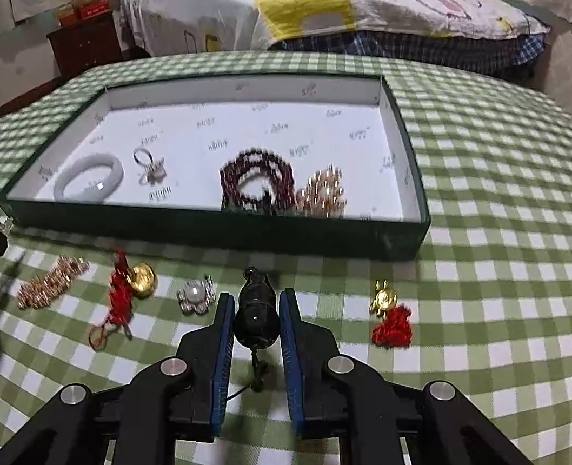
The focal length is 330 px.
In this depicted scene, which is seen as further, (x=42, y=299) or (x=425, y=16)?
(x=425, y=16)

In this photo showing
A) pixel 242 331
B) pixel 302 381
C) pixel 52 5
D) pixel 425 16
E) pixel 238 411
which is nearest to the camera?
pixel 302 381

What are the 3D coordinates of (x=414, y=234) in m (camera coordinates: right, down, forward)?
(0.071, 0.002, 0.173)

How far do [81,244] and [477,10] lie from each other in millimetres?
1333

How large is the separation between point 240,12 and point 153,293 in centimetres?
57.6

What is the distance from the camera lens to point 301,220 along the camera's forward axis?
17.5 centimetres

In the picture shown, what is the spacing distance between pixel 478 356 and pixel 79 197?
1.025 feet

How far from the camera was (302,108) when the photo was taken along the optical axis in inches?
12.79

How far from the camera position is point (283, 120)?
0.308 m

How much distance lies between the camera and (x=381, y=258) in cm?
19.4

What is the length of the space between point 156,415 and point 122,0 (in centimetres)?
253.4

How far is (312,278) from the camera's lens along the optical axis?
190mm

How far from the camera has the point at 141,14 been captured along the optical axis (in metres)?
1.323

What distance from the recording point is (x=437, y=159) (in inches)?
10.44

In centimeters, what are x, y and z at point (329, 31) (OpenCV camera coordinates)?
(9.6, -40.3, 58.0)

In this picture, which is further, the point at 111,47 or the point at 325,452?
the point at 111,47

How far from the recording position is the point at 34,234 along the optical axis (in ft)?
0.720

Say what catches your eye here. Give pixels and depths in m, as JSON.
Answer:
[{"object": "dark bead pendant", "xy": [256, 316], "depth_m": 0.113}, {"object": "pearl brooch", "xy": [195, 294], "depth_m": 0.178}]
